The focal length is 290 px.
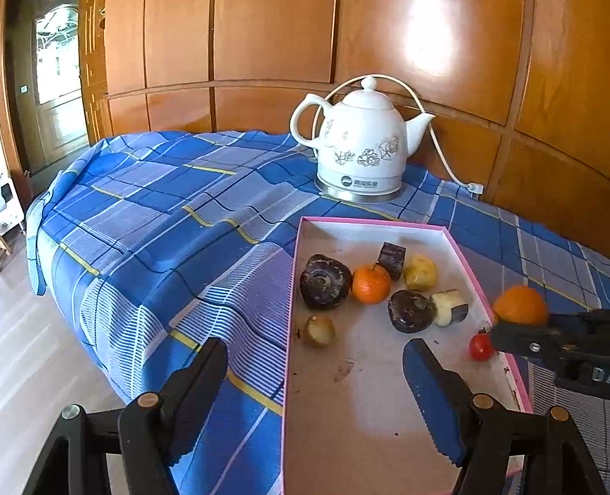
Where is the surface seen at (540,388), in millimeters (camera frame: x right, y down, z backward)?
(232, 136, -189)

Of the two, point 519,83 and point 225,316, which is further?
point 519,83

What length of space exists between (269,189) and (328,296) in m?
0.258

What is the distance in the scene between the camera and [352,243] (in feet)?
1.169

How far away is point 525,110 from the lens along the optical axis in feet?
1.278

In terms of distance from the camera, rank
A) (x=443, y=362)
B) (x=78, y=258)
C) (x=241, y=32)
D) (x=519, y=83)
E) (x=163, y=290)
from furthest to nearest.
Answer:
(x=241, y=32)
(x=519, y=83)
(x=78, y=258)
(x=163, y=290)
(x=443, y=362)

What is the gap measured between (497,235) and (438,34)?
0.400 meters

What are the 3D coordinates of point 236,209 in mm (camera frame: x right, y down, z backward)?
(-100, -57, -415)

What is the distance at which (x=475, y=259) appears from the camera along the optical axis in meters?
0.347

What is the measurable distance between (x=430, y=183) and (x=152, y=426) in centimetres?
60.2

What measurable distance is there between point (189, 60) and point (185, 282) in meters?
0.790

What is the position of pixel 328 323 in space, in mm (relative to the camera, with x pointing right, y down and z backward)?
(19, 61, -229)

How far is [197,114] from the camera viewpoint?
31.92 inches

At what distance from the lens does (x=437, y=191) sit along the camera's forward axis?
0.517 meters

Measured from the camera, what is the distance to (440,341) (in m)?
0.238

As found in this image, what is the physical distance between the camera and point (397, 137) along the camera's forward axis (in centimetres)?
40.8

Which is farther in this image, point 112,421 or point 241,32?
point 241,32

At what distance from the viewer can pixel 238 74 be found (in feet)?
2.198

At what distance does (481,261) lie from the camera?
1.131 feet

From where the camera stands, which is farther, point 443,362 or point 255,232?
point 255,232

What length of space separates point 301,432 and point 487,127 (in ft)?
1.948

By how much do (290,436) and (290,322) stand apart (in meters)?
0.088

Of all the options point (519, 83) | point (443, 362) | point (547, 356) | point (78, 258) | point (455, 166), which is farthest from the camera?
point (455, 166)
